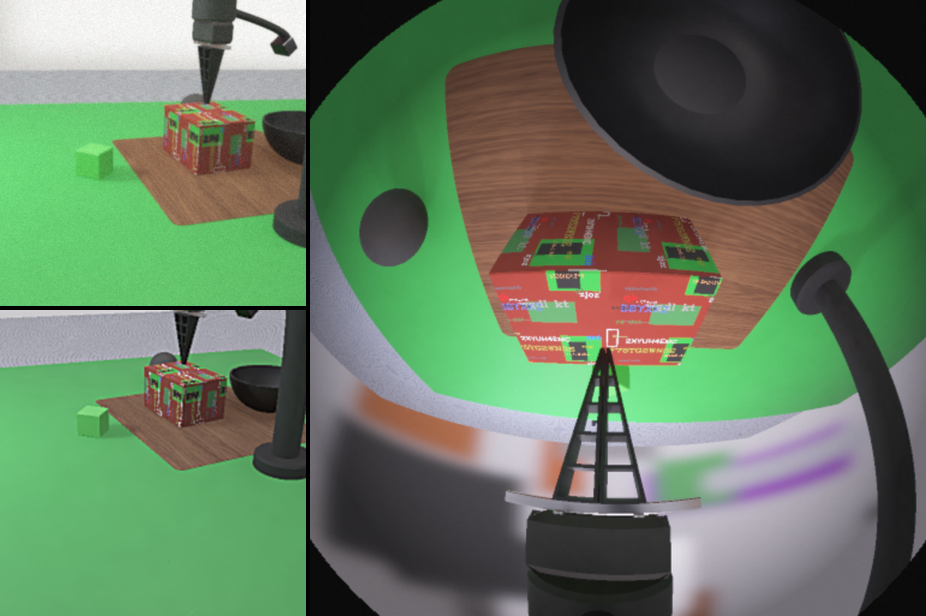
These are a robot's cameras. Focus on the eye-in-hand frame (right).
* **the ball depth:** 9.7 cm
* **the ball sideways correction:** 15.2 cm to the left
